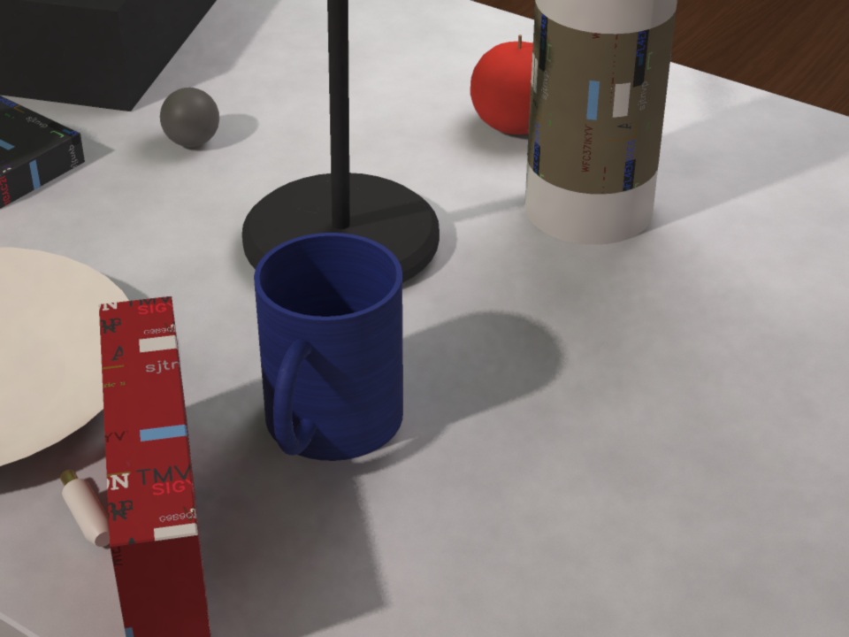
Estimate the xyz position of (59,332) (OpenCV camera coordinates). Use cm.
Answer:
(-22.2, 0.8, 92.9)

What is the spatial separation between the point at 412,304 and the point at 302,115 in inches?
9.83

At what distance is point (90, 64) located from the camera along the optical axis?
3.714 feet

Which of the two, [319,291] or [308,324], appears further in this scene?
[319,291]

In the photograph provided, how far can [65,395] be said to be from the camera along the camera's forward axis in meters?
0.880

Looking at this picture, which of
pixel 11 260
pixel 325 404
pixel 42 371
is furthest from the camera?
pixel 11 260

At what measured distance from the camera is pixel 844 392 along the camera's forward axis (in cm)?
89.5

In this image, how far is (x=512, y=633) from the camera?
29.53 inches

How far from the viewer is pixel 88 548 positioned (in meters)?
0.795

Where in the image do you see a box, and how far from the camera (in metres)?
(150, 473), 0.707 metres

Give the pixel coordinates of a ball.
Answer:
(189, 117)

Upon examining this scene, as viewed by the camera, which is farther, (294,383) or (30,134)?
(30,134)

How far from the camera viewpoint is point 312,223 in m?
1.001

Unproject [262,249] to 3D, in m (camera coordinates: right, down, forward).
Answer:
(-0.104, -0.045, 0.978)

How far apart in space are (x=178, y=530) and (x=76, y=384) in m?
0.235

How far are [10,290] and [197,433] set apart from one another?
0.585 ft

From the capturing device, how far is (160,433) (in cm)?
72.9

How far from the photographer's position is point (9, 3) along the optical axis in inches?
43.97

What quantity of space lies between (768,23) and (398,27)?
2.034 metres
